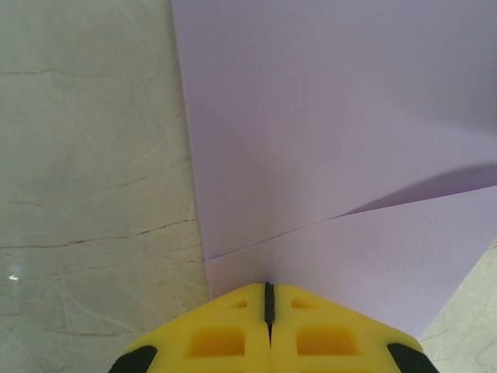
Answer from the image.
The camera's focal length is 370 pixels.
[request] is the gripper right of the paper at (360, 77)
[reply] no
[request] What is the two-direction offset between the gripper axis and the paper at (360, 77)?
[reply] 2.1 cm to the right / 5.3 cm up.
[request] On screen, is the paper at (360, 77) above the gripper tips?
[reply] Yes.
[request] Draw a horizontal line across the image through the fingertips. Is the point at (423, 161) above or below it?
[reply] Above.
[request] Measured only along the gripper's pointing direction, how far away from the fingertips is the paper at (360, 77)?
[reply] Approximately 1.9 cm.
